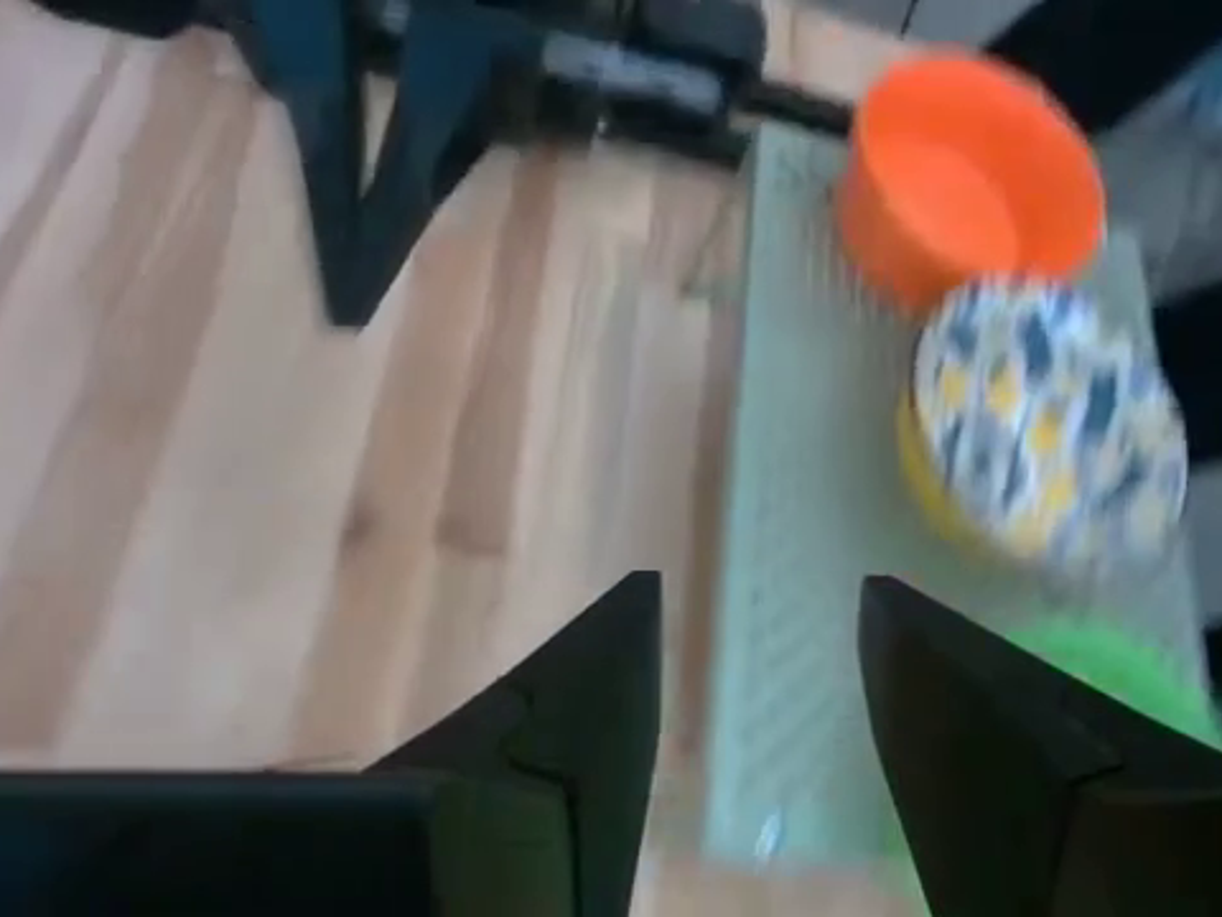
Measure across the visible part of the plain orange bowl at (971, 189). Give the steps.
Real size ≈ 12.3 cm
Edges: (835, 208), (1087, 145)
Apparent size = sqrt((1087 - 835)^2 + (208 - 145)^2) = 260 px
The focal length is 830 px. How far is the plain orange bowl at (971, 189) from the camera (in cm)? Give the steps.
Depth = focal length * real size / apparent size = 830 * 12.3 / 260 = 39.3 cm
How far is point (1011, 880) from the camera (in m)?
0.067
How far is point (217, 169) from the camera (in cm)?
45.0
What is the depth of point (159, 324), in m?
0.411
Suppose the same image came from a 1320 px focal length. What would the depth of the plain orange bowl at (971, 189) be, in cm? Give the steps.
Depth = focal length * real size / apparent size = 1320 * 12.3 / 260 = 62.4 cm
